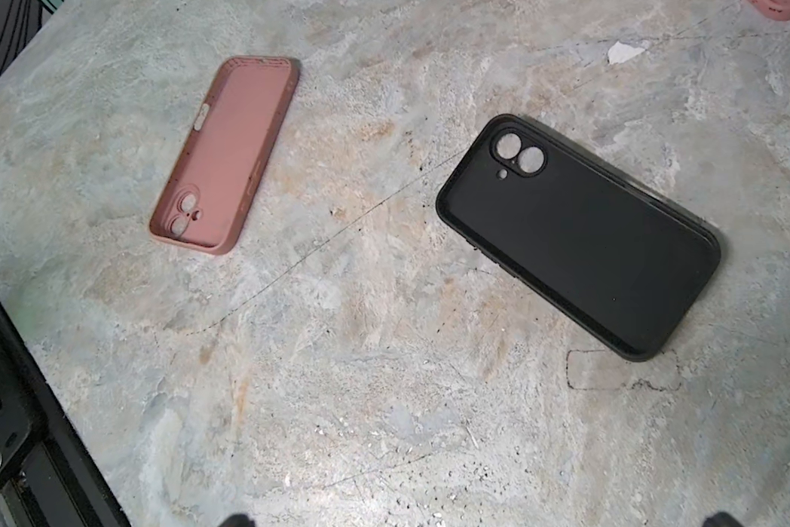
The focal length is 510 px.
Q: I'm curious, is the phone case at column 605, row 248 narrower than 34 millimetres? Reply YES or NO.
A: NO
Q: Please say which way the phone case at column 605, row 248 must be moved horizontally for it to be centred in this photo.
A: left
